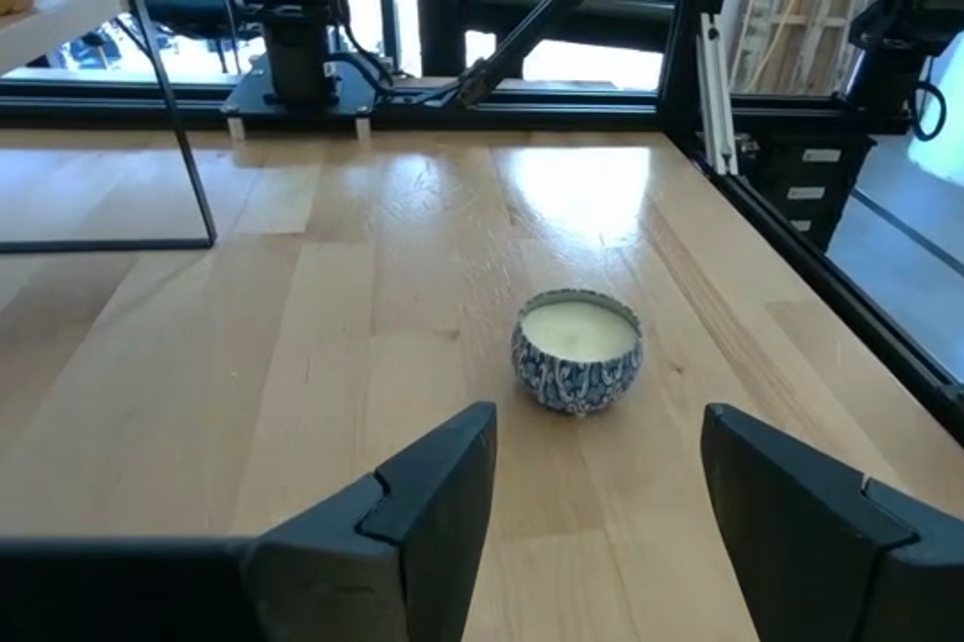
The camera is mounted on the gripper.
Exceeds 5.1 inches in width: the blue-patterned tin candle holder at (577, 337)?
no
